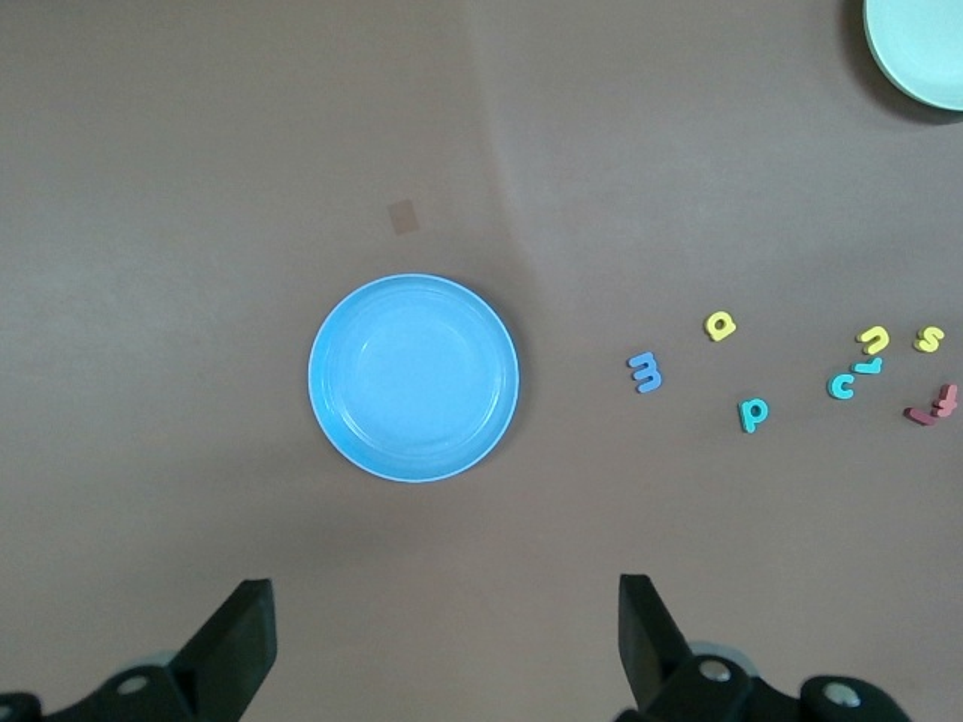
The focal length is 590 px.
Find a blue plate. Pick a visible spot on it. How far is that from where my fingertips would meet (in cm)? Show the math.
Where the fingertips would meet: at (449, 587), depth ~ 16.4 cm
Blue plate: at (413, 367), depth ~ 56.7 cm
Ahead = object depth - fingertip depth = 56.7 - 16.4 = 40.3 cm
Right of the fingertips ~ -6.1 cm
Down from the fingertips ~ -6.2 cm
Distance = sqrt(ahead**2 + right**2 + down**2) = sqrt(40.3**2 + (-6.1)**2 + (-6.2)**2) = 41.2 cm
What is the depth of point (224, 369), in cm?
57.2
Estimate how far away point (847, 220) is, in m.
0.558
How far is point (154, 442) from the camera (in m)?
0.580
